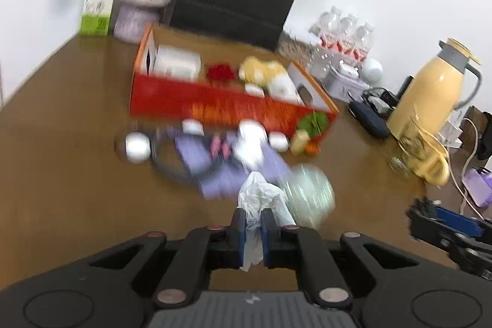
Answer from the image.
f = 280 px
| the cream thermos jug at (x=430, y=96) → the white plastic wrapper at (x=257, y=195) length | 62.4 centimeters. |
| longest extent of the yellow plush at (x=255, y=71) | 7.6 centimeters. |
